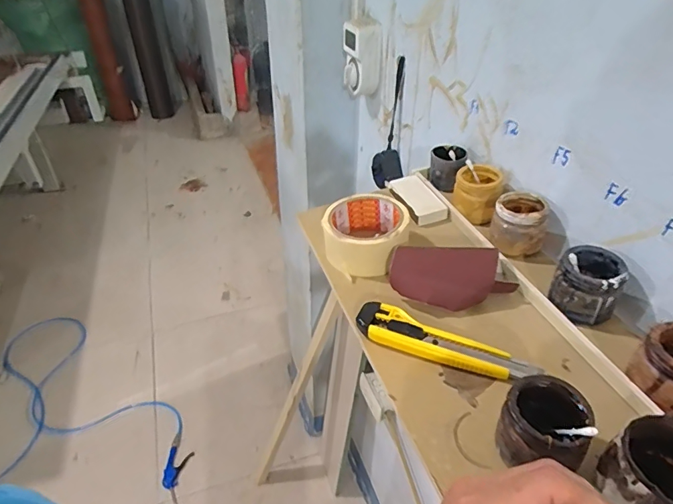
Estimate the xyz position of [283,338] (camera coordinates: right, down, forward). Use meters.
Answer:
(-0.236, 0.384, 1.976)

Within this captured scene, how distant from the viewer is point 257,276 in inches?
97.51

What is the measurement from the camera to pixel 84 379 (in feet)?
6.32

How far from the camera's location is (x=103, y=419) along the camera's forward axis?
1.77 m

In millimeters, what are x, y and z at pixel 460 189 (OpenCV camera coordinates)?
(150, -76, 539)

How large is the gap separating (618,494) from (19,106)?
9.037 feet

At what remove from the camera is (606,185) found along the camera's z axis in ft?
1.39

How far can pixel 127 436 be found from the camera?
169.6 cm

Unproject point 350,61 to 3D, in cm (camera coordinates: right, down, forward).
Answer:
(2.6, -36.2, 85.2)

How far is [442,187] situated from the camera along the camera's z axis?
61.0 cm

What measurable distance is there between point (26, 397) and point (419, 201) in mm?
2049

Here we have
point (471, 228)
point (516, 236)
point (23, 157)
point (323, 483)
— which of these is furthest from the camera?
point (23, 157)

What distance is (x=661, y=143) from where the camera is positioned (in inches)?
14.55

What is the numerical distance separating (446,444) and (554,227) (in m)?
0.28

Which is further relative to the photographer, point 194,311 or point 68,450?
point 194,311

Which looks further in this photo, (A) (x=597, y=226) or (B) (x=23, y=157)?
(B) (x=23, y=157)

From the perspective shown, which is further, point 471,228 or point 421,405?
point 471,228

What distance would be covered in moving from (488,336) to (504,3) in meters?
0.37

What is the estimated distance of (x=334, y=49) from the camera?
0.90 m

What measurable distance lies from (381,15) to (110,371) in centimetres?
184.7

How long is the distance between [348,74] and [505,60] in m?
0.40

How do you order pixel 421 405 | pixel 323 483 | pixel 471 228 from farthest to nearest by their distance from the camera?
1. pixel 323 483
2. pixel 471 228
3. pixel 421 405

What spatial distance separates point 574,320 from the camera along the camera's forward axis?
0.42 m
